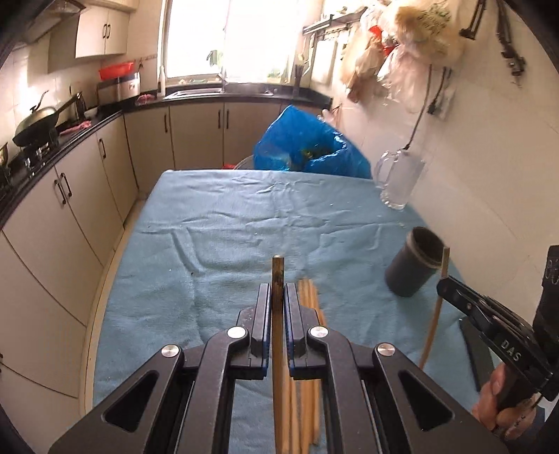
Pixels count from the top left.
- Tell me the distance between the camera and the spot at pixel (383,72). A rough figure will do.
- 55 centimeters
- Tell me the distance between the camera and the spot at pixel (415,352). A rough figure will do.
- 24 centimeters
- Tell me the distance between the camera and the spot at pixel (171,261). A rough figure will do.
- 31 centimeters
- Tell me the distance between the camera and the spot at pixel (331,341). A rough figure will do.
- 7 centimeters
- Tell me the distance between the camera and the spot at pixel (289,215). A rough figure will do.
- 44 centimeters
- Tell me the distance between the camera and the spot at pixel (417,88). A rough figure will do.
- 52 centimeters
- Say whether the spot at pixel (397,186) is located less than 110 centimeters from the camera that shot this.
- Yes
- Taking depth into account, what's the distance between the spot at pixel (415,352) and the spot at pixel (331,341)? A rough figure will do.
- 30 centimeters
